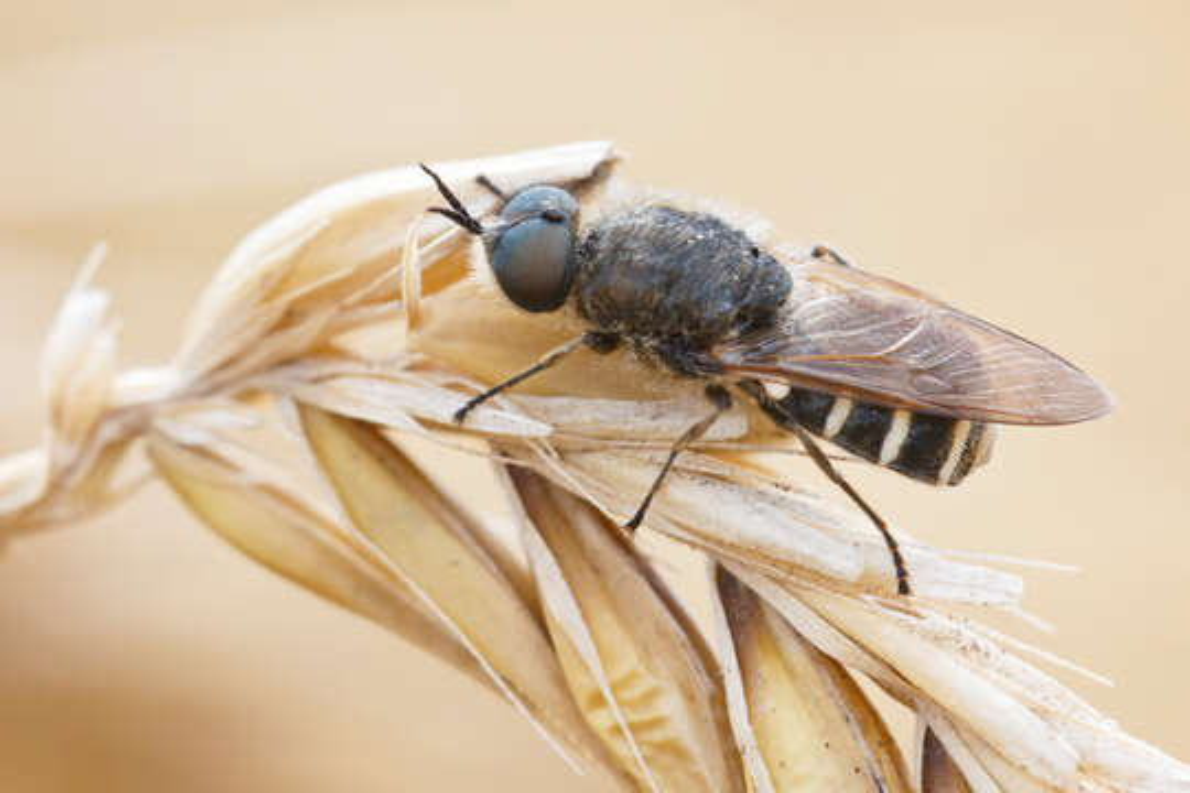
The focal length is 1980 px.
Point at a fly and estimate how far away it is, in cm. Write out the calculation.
Position in the image: (779, 338)
Edges: (441, 212), (1096, 417)
Size in pixels = √((1096 − 441)² + (417 − 212)²) = 686 px
Actual size ≈ 1.3 cm
Distance from the camera = focal length × actual size ÷ size in pixels = 1980 × 1.3 ÷ 686 = 3.8 cm
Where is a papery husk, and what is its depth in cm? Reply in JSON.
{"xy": [303, 542], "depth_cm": 3.8}
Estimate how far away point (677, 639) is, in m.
0.03
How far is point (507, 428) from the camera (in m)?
0.03
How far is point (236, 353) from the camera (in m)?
0.04
